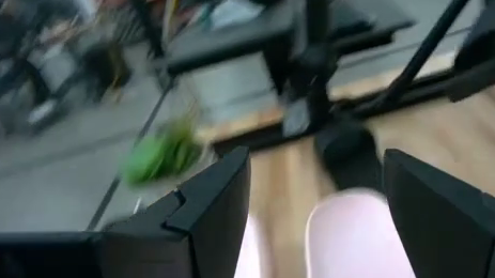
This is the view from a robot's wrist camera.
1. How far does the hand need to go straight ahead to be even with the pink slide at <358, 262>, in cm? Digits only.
9.1
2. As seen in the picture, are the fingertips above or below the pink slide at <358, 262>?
above
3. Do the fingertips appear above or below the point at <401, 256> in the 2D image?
above
